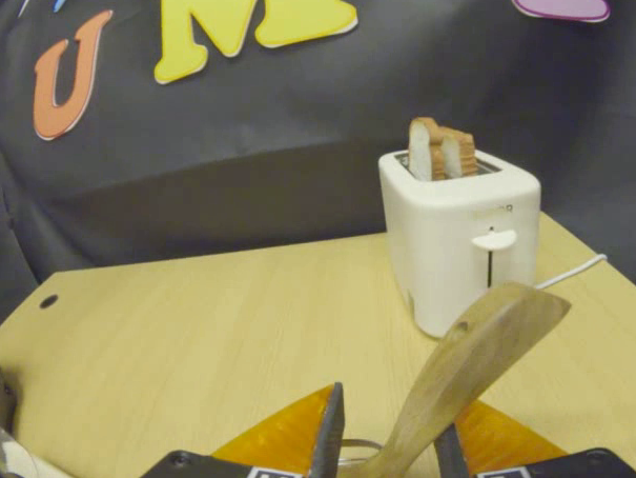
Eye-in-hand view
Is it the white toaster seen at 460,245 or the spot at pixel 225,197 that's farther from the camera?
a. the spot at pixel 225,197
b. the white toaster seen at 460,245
a

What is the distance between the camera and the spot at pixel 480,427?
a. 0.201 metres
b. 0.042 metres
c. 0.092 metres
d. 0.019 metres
c

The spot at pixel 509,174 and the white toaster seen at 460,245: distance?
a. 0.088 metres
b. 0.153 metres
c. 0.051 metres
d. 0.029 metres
a

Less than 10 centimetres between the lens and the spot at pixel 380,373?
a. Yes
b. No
b

